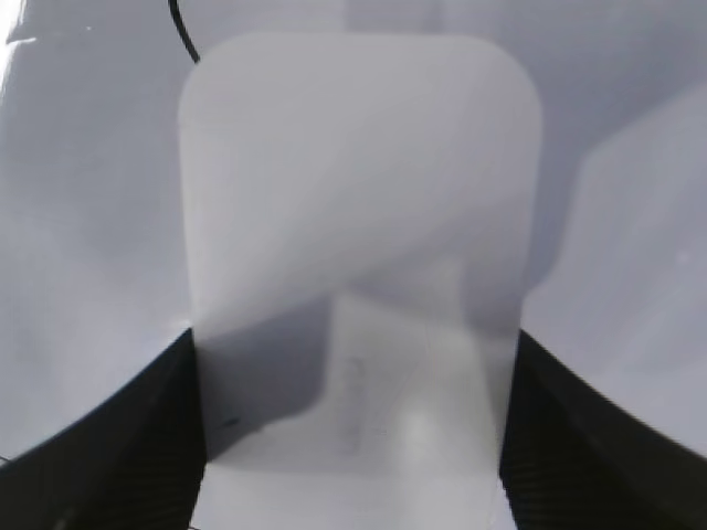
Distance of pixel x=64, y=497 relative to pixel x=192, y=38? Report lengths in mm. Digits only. 139
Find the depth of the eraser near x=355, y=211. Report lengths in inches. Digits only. 3.7
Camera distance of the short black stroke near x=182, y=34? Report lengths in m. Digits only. 0.166
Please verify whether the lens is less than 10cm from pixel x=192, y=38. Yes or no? no
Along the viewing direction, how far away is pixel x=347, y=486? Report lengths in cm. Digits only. 11.5
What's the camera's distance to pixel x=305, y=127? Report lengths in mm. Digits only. 89
